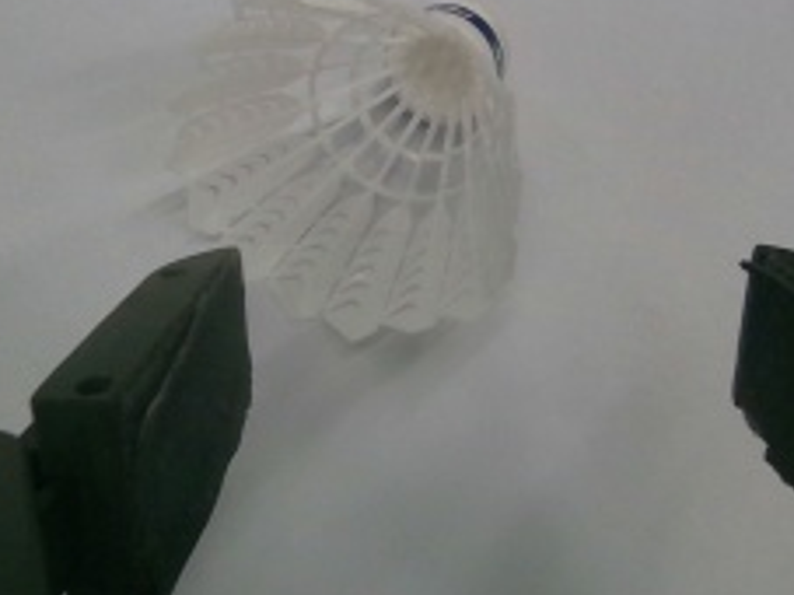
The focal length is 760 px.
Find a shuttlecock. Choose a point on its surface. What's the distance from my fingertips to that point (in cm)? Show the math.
Where the fingertips would meet: pixel (485, 302), depth ≈ 11.4 cm
Shuttlecock: pixel (379, 166), depth ≈ 16.7 cm
Ahead = object depth - fingertip depth = 16.7 - 11.4 = 5.3 cm
Right of the fingertips ≈ -1.9 cm
Down from the fingertips ≈ -2.6 cm
Straight-line distance = √(ahead² + right² + down²) = √(5.3² + (-1.9)² + (-2.6)²) = 6.2 cm
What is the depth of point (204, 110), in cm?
15.7
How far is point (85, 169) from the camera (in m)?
0.141
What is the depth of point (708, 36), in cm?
24.3
